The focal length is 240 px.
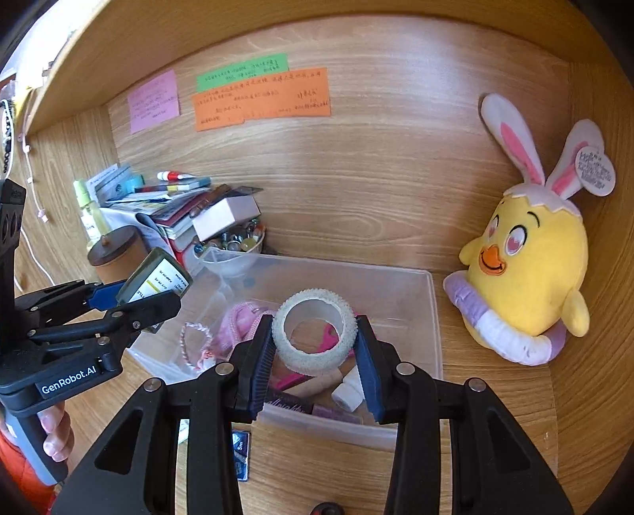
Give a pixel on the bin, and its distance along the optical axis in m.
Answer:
(431, 317), 0.184 m

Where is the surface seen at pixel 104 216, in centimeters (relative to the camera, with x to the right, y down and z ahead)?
(-33.1, -7.4, 28.1)

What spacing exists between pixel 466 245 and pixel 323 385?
10.15 inches

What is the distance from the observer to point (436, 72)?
0.181 metres

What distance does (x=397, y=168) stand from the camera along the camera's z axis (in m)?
0.270

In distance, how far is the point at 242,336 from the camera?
0.244 metres

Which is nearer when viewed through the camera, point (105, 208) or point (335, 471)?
point (335, 471)

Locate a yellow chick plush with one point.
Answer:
(531, 269)

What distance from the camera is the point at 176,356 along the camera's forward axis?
225mm

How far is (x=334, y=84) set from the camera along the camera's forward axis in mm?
227

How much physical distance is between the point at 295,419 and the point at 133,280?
14.0 cm

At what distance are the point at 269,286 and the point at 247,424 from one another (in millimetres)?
162

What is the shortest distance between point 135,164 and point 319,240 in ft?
1.349

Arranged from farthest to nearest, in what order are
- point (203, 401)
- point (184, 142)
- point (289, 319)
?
point (184, 142) → point (289, 319) → point (203, 401)

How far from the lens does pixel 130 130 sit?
0.329 m

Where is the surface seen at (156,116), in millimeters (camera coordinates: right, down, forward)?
(-269, -253, 302)

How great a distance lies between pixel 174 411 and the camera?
62 millimetres

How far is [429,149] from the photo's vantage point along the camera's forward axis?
24.2cm

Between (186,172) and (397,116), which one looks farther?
(186,172)
